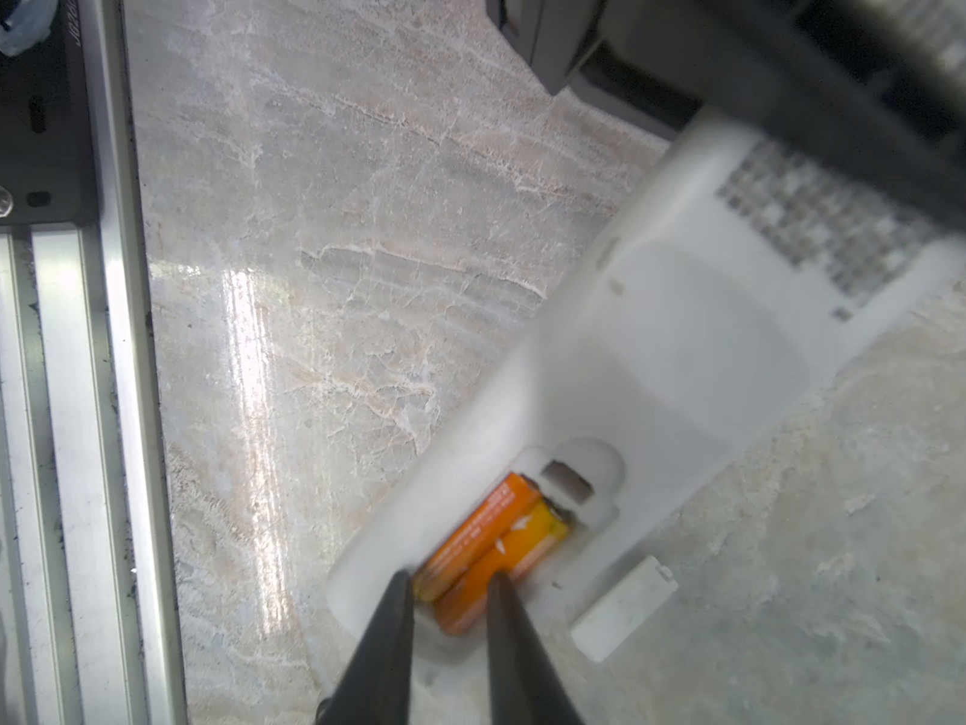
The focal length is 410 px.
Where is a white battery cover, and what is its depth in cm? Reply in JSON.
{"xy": [623, 609], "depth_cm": 21.7}
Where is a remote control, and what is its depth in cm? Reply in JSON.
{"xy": [685, 351], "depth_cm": 7.4}
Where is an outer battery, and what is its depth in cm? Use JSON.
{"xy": [519, 551], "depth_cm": 9.2}
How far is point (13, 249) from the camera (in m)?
0.19
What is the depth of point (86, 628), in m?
0.19
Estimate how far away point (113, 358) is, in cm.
19.5
